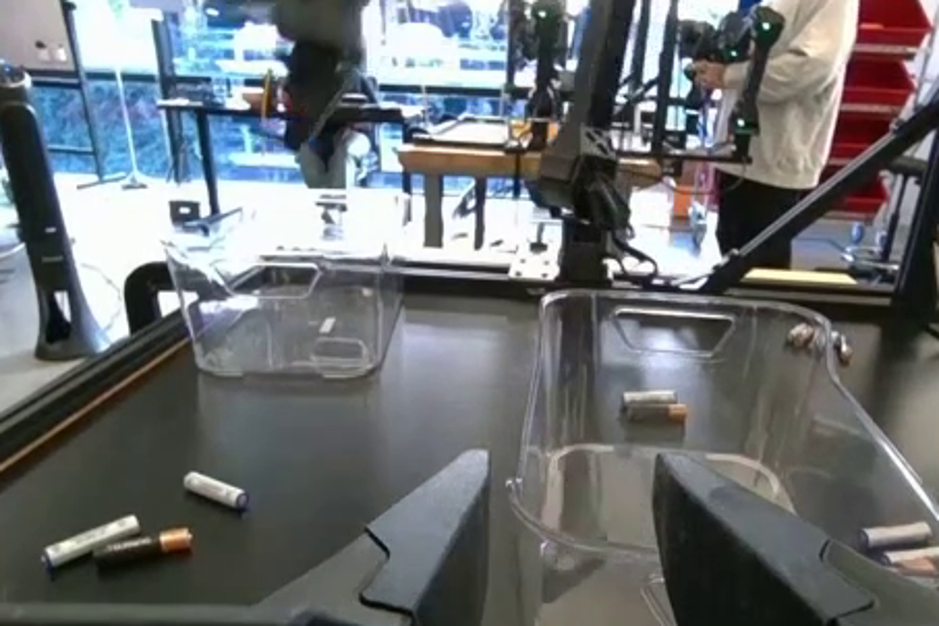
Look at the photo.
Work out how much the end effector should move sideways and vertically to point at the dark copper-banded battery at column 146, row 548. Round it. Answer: 8 inches left and 6 inches down.
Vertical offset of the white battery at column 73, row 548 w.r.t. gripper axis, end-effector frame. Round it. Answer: 6 inches down.
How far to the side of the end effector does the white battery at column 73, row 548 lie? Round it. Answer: 9 inches left.
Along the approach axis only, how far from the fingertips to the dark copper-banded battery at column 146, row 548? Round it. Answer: 7 inches.
